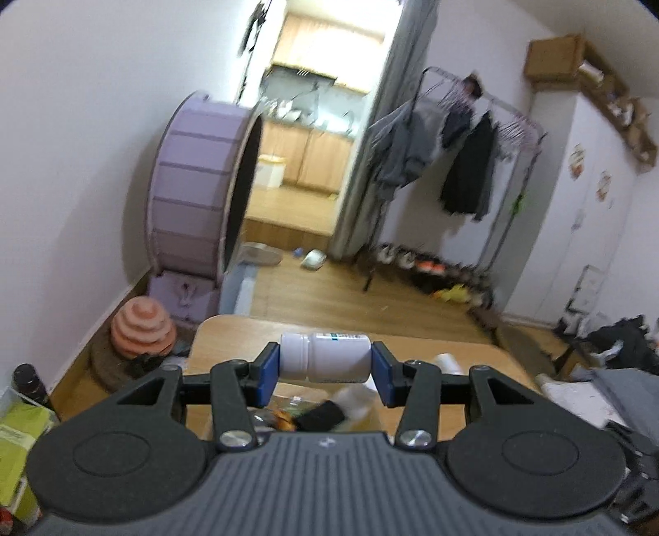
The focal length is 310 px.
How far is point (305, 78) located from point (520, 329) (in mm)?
3599

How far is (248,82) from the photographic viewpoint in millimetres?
2225

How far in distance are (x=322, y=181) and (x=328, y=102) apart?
112.0 cm

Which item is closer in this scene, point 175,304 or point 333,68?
point 175,304

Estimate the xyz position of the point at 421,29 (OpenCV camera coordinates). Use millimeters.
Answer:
(642, -1665, 1495)

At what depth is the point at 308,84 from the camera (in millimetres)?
3330

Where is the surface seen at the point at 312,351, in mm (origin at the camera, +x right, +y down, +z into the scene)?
(-7, 35, 142)

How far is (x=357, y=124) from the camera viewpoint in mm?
3490

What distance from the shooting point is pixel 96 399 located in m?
0.675

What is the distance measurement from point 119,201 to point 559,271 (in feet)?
8.861

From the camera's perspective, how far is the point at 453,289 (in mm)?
2058

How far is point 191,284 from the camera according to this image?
1.111 m

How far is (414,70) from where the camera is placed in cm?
161.4

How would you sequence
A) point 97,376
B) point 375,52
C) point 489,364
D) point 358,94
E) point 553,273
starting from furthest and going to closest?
point 358,94 → point 375,52 → point 553,273 → point 97,376 → point 489,364

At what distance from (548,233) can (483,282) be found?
2.056 ft

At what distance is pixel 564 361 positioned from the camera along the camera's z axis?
1.248 metres

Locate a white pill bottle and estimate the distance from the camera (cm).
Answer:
(325, 357), 14.1 cm

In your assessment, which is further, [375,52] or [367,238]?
[375,52]
